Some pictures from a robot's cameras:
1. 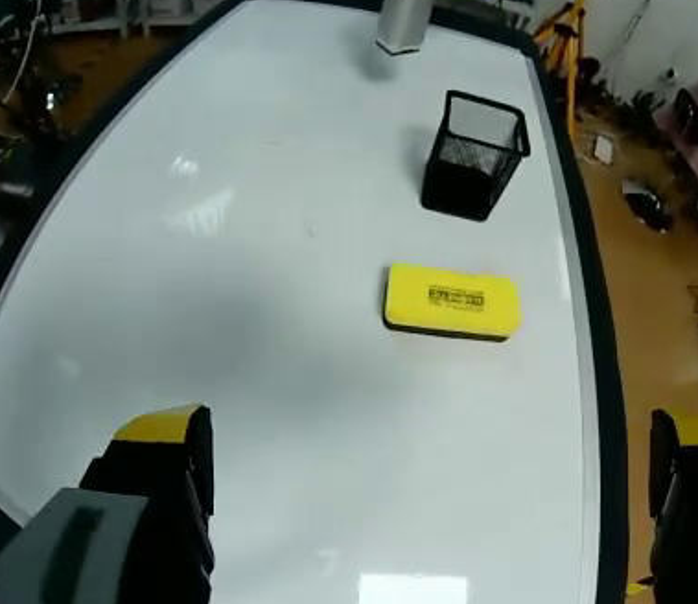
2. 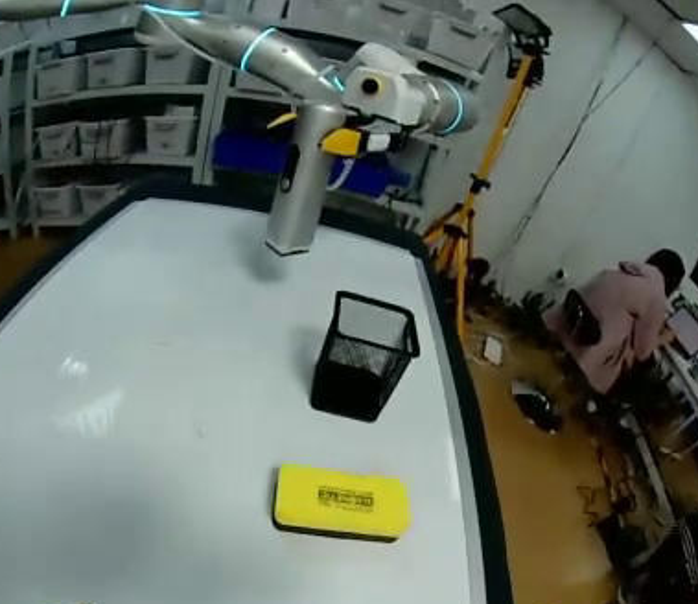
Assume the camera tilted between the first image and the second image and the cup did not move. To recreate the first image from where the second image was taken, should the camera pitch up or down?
Down.

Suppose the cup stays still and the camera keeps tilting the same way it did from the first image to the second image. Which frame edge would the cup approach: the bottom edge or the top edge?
The bottom edge.

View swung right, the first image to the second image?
Yes.

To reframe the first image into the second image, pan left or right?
Right.

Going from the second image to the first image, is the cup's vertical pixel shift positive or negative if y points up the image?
Positive.

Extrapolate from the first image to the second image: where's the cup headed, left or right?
Left.

